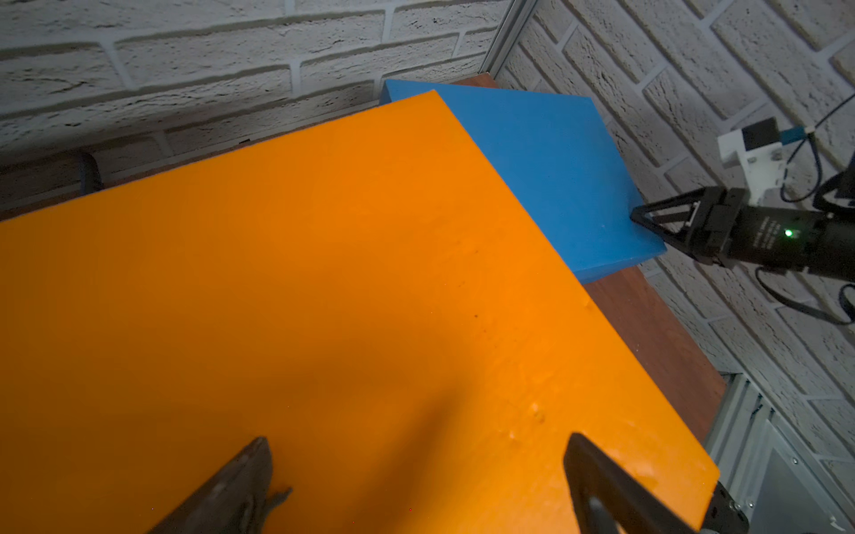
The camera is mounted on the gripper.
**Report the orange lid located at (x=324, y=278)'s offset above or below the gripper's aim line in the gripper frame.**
Shift 3.0cm up.

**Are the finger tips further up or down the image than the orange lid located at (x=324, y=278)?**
In the image, the finger tips appear further down.

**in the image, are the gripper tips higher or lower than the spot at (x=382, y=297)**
The gripper tips are lower in the image.

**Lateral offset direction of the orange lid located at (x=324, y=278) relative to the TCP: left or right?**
Pretty sure it's left.

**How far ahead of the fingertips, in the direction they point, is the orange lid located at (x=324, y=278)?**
Close to 4.8cm.

